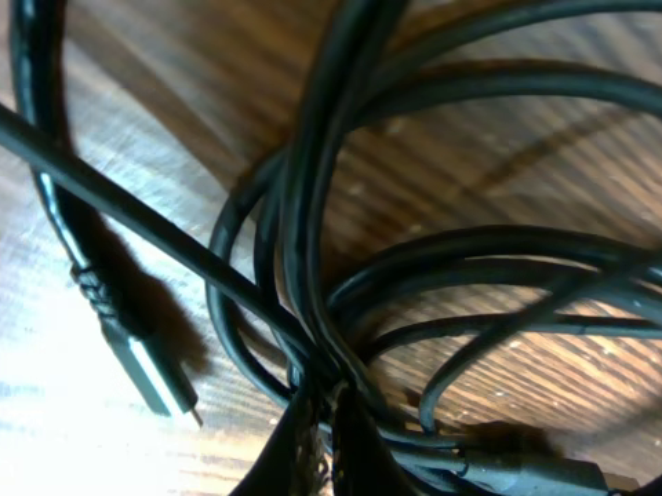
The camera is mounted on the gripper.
<question>Depth of the spot at (53, 288) from the viewer? Use a full sentence.</question>
<answer>The distance between the camera and the spot at (53, 288) comes out to 8.4 cm.</answer>
<question>Which is the more distant of the spot at (370, 266) and the spot at (47, 469)? Use a full sentence.</question>
<answer>Of the spot at (370, 266) and the spot at (47, 469), the one with the larger depth is the spot at (47, 469).</answer>
<question>Say which is nearer to the lens: the spot at (436, 29) or the spot at (324, 398). Use a full sentence.</question>
<answer>Measured from the camera, the closer of the spot at (436, 29) and the spot at (324, 398) is the spot at (436, 29).</answer>
<question>In terms of distance from the camera, does the spot at (337, 90) exceed the spot at (657, 239)? (Y/N)</question>
<answer>N.</answer>
<question>Estimate the real-world distance between the spot at (370, 266) and the spot at (53, 288). Use a full sentence.</question>
<answer>The segment joining the spot at (370, 266) and the spot at (53, 288) has a length of 6.0 cm.</answer>
<question>I need the actual distance from the spot at (47, 469) to the spot at (324, 398), not the on-screen one. Use a full sentence.</question>
<answer>The direct distance between the spot at (47, 469) and the spot at (324, 398) works out to 8.7 cm.</answer>
<question>I need the actual distance from the spot at (657, 239) to the spot at (436, 29), not the on-screen one. Reply in plain English.</question>
<answer>Straight-line distance, the spot at (657, 239) to the spot at (436, 29): 6.0 cm.</answer>
